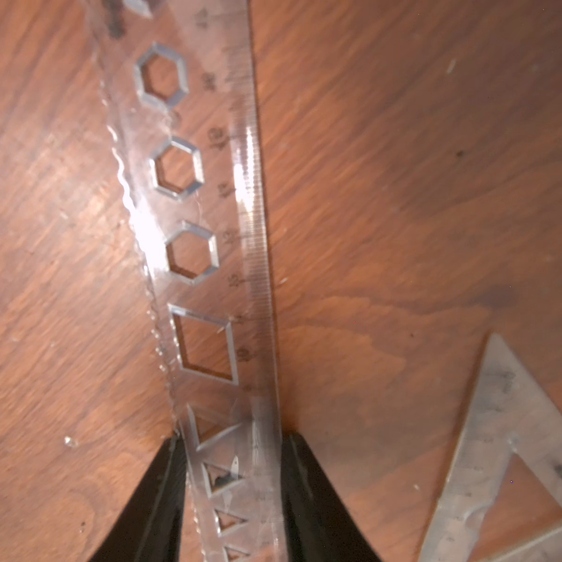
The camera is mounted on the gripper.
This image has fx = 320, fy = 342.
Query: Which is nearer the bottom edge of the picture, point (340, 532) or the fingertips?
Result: point (340, 532)
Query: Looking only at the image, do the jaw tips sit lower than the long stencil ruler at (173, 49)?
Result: yes
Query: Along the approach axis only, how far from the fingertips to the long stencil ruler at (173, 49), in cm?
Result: 1.2
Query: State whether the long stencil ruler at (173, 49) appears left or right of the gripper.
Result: left
